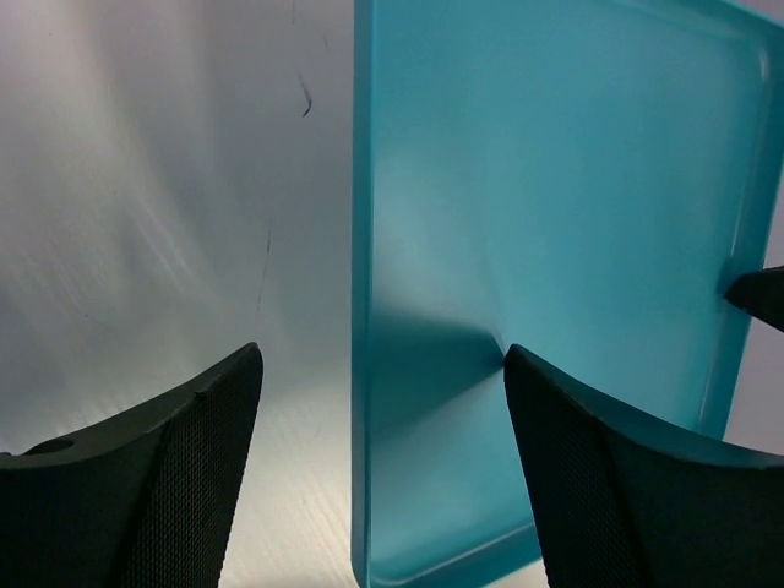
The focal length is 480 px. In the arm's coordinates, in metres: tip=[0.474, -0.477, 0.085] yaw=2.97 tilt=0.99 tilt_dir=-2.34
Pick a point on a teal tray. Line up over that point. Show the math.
Teal tray: pixel (567, 159)
Where the gripper would land: (382, 355)
Gap right in the image ≈ 0.040 m
Gap up in the image ≈ 0.060 m
Image right, in the arm's axes = (cos(yaw), sin(yaw)) = (cos(2.97), sin(2.97)) = (-0.985, 0.171)
Image up, in the arm's axes = (-sin(yaw), cos(yaw)) = (-0.171, -0.985)
Move = gap right × image right + gap up × image up = 0.040 × (-0.985, 0.171) + 0.060 × (-0.171, -0.985) = (-0.050, -0.052) m
Target = tip + move = (0.474, -0.477) + (-0.050, -0.052) = (0.424, -0.529) m
Distance to move = √((-0.050)² + (-0.052)²) = 0.072 m
Lined up before the move (within 0.02 m)? 0.072 ≥ 0.02, so no
